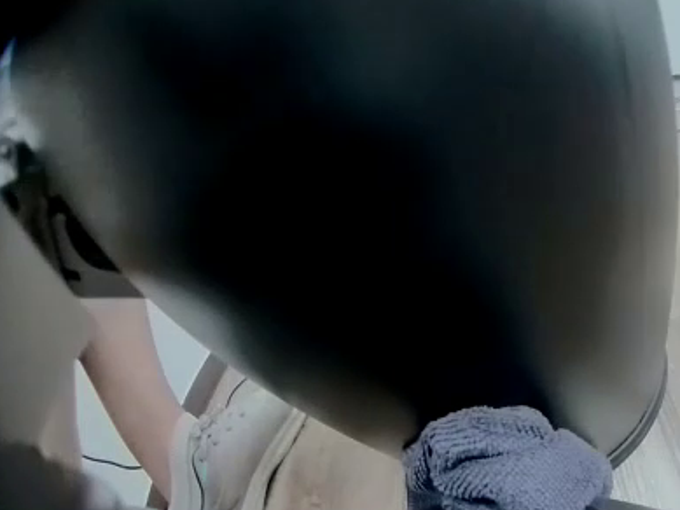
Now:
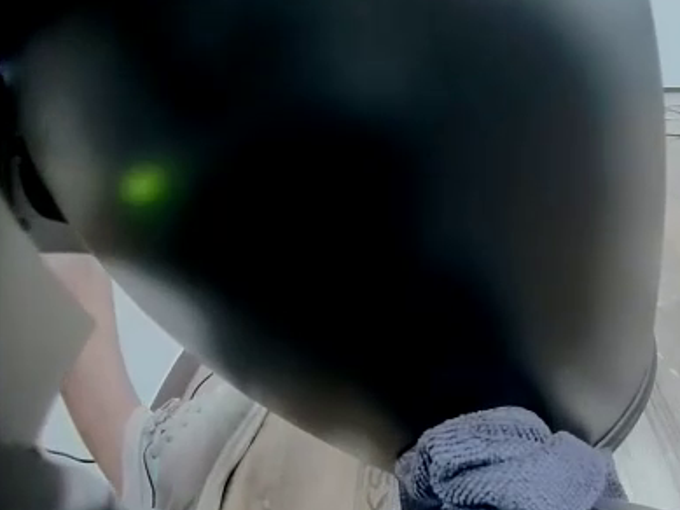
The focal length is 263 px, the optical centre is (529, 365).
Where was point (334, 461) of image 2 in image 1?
[378, 462]
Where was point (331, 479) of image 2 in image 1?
[376, 478]
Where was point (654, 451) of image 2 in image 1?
[666, 458]
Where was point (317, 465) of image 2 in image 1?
[361, 465]
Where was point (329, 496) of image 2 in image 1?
[375, 493]
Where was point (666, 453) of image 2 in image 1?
[674, 454]
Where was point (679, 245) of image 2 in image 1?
out of view
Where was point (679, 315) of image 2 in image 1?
out of view
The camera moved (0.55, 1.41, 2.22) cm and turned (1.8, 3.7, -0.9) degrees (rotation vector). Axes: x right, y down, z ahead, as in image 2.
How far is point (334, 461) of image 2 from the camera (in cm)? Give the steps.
In image 1: (378, 462)
Lens distortion: too large to triangulate
Depth by eye ≈ 17.6 cm
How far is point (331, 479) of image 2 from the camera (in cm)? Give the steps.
In image 1: (376, 478)
Lens distortion: too large to triangulate
Depth by eye ≈ 16.7 cm
